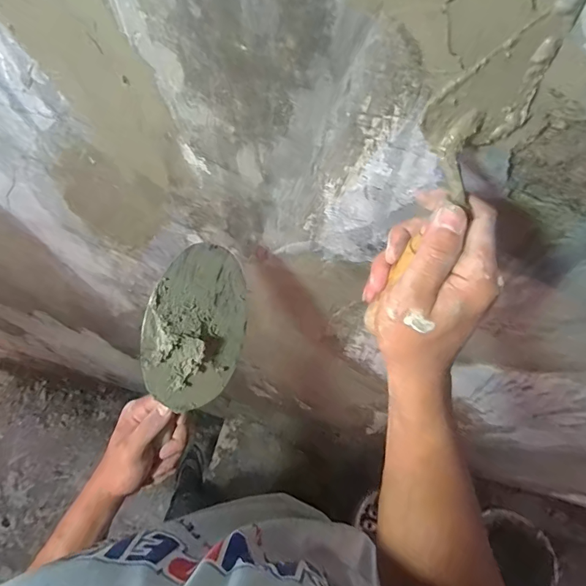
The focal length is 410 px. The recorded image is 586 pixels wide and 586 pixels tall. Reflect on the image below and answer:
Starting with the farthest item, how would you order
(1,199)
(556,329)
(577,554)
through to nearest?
(577,554) → (1,199) → (556,329)

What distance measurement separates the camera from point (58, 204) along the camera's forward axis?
22.24 inches

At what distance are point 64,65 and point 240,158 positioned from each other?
15.8 cm

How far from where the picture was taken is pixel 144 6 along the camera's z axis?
246mm

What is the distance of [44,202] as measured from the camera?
0.563 m

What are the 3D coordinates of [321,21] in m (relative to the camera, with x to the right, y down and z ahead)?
(0.016, -0.156, 0.227)

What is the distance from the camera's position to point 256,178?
0.379 m

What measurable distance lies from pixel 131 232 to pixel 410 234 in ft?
1.424

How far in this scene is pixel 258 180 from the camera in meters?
0.382

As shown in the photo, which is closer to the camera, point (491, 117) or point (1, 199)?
point (491, 117)

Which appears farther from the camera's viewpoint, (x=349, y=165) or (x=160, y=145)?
(x=160, y=145)

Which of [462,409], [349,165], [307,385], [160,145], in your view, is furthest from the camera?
[307,385]

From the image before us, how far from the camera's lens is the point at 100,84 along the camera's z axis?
330 millimetres

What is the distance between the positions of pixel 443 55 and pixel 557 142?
106mm

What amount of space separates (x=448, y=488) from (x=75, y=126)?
1.514 feet

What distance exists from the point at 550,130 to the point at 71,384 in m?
2.285

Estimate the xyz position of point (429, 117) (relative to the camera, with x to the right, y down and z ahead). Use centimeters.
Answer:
(8.5, -10.9, 24.8)

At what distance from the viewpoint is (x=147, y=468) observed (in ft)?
1.468

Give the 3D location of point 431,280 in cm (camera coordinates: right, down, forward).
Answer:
(8.7, -0.9, 25.6)

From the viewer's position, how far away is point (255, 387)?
130.3 cm

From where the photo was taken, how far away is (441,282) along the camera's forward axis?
0.852ft

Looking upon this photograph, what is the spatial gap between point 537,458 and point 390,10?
1.444 meters

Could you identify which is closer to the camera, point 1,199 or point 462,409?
point 1,199
